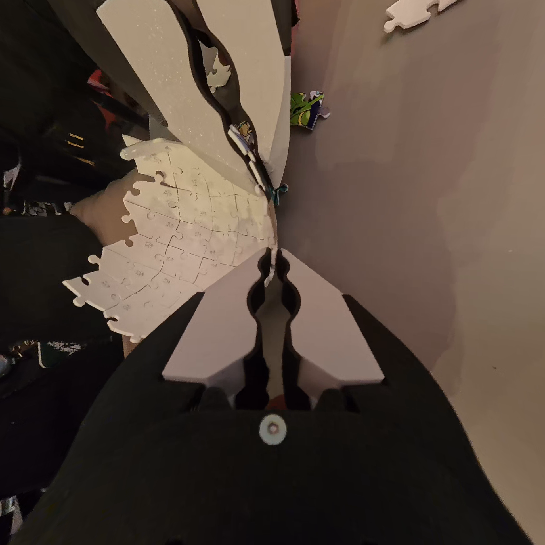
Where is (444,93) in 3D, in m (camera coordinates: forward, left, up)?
(0.117, -0.088, 0.092)

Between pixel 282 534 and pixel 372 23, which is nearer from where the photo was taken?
pixel 282 534

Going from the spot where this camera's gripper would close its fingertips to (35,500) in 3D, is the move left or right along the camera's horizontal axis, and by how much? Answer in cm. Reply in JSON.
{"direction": "left", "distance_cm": 28.9}

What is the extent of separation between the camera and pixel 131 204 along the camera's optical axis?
7.01 inches

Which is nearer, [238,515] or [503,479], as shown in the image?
[238,515]

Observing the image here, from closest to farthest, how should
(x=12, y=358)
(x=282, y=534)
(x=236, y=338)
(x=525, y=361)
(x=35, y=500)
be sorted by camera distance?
(x=282, y=534) → (x=236, y=338) → (x=525, y=361) → (x=12, y=358) → (x=35, y=500)

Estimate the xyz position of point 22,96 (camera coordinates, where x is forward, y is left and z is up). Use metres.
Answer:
(0.226, 0.247, 0.174)

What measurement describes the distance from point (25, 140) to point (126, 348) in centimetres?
27.9

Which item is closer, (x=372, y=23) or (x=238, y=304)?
(x=238, y=304)

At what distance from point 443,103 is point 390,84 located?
32 millimetres

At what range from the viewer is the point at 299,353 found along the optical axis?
70 millimetres

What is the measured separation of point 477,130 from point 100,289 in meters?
0.235

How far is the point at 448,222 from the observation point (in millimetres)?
116

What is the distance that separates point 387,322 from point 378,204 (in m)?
0.069

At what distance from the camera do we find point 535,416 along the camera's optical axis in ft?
0.320

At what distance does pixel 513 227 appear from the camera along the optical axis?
10.2 cm

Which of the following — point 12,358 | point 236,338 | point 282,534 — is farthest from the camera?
point 12,358

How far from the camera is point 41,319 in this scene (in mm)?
235

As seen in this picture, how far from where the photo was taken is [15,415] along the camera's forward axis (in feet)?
0.688

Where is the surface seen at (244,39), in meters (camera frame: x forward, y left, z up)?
(0.091, 0.011, 0.093)

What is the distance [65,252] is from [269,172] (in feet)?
0.993

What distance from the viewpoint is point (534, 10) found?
0.100 metres

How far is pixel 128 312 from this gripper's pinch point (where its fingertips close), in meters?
0.108

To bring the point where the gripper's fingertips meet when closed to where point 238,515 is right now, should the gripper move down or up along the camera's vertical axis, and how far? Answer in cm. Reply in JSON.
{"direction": "down", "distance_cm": 5.6}

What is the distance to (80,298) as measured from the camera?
147 mm

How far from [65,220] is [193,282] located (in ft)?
0.907

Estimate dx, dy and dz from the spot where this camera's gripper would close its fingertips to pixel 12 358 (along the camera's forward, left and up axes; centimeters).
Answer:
(7.6, 26.1, -10.1)
